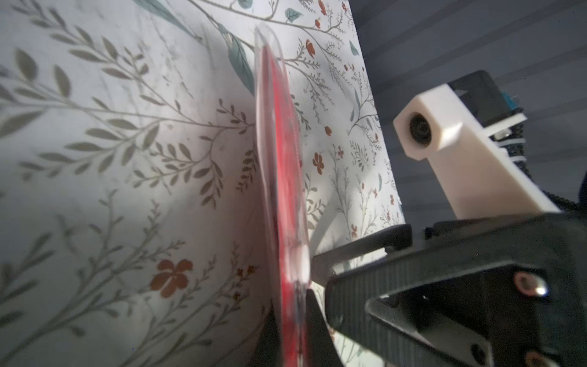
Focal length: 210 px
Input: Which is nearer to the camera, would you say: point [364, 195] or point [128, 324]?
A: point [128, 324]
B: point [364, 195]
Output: A
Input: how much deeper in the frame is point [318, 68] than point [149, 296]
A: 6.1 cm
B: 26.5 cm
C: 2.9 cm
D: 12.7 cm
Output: D
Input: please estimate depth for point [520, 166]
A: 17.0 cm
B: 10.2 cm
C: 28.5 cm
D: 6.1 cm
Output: B
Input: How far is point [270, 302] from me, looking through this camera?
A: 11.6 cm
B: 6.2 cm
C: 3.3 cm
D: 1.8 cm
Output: A
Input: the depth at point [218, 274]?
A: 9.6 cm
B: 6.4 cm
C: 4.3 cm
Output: A
